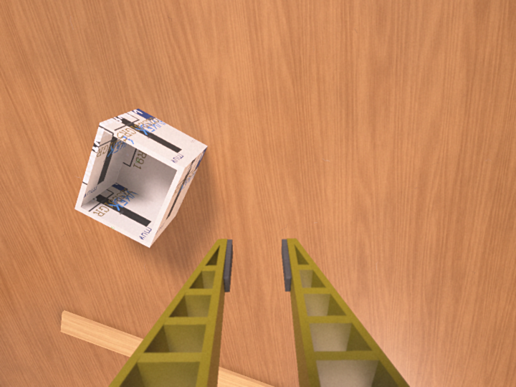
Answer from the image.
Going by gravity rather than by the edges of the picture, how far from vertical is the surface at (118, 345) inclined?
90 deg
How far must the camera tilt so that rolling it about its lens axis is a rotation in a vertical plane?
65 deg
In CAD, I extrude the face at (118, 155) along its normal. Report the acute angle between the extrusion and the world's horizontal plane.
0 deg
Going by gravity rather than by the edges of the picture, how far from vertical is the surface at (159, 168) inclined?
90 deg
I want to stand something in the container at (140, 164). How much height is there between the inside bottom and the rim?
2.0 inches
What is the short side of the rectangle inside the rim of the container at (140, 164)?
2.2 inches
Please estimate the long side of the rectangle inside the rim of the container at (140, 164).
2.7 inches
